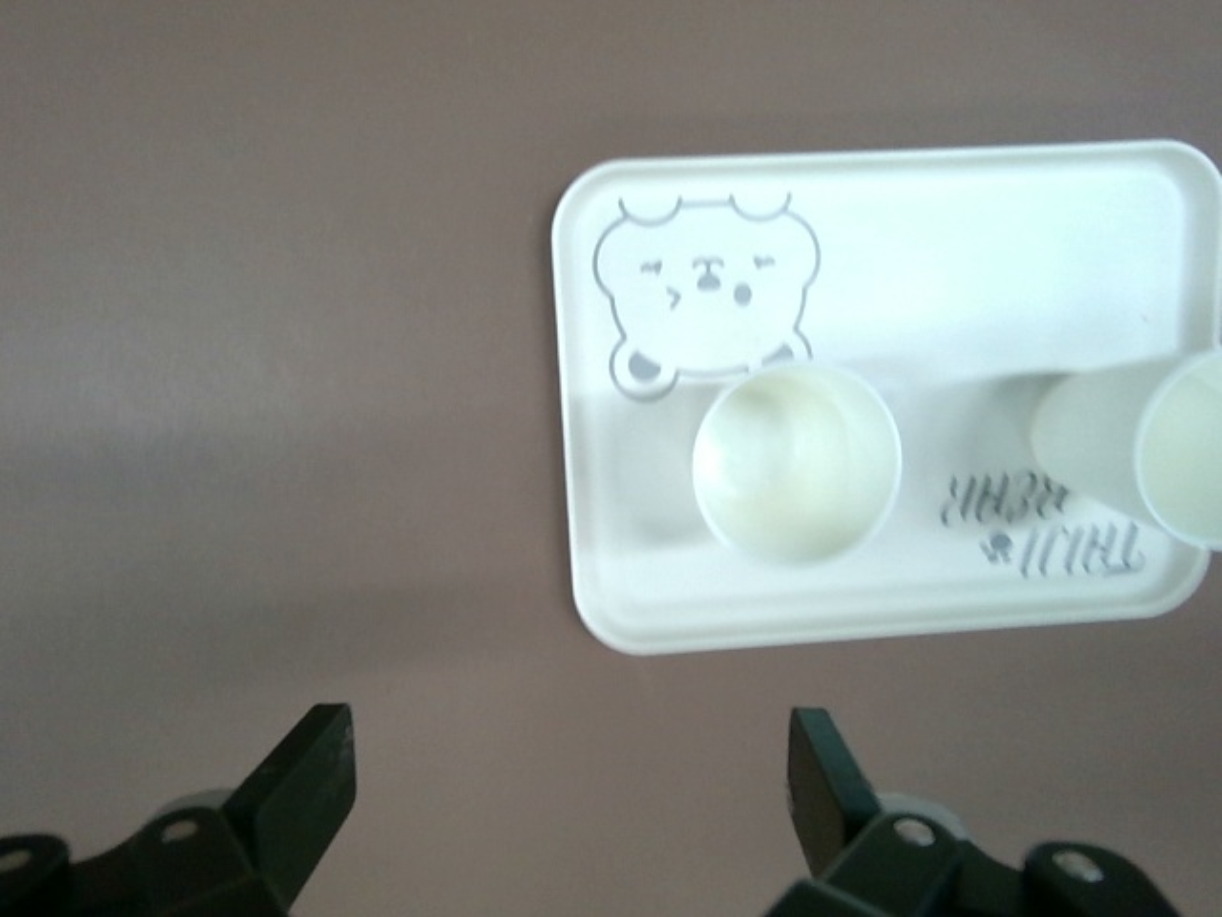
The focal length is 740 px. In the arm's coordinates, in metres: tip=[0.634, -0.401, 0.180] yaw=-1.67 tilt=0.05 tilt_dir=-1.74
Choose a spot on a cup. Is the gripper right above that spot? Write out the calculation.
Cup: at (795, 457)
Going straight down, the gripper lands at: (576, 566)
Gap right in the image ≈ 0.104 m
Gap up in the image ≈ 0.048 m
Image right, in the arm's axes = (cos(yaw), sin(yaw)) = (cos(-1.67), sin(-1.67)) = (-0.099, -0.995)
Image up, in the arm's axes = (-sin(yaw), cos(yaw)) = (0.995, -0.099)
Move = gap right × image right + gap up × image up = 0.104 × (-0.099, -0.995) + 0.048 × (0.995, -0.099) = (0.037, -0.108) m
Goal = tip + move = (0.634, -0.401) + (0.037, -0.108) = (0.671, -0.509) m
Length of the move = √(0.037² + (-0.108)²) = 0.114 m
Lined up (within 0.02 m)? 0.114 ≥ 0.02, so no
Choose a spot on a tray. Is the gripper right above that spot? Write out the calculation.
Tray: at (957, 276)
Going straight down, the gripper lands at: (576, 566)
Gap right in the image ≈ 0.180 m
Gap up in the image ≈ 0.130 m
Image right, in the arm's axes = (cos(yaw), sin(yaw)) = (cos(-1.67), sin(-1.67)) = (-0.099, -0.995)
Image up, in the arm's axes = (-sin(yaw), cos(yaw)) = (0.995, -0.099)
Move = gap right × image right + gap up × image up = 0.180 × (-0.099, -0.995) + 0.130 × (0.995, -0.099) = (0.112, -0.192) m
Goal = tip + move = (0.634, -0.401) + (0.112, -0.192) = (0.746, -0.593) m
Length of the move = √(0.112² + (-0.192)²) = 0.222 m
Lined up (within 0.02 m)? 0.222 ≥ 0.02, so no
